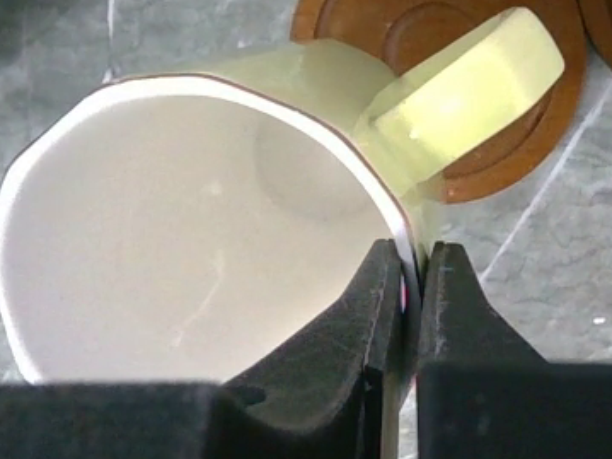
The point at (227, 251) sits 0.19 metres from the camera.
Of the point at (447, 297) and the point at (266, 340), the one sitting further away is the point at (266, 340).
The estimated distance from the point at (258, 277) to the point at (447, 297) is 0.10 metres.
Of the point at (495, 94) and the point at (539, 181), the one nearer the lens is the point at (495, 94).
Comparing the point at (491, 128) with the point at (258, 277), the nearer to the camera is the point at (491, 128).
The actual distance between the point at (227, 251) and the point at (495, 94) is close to 0.09 metres.
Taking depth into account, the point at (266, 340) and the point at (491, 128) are 0.08 metres apart.
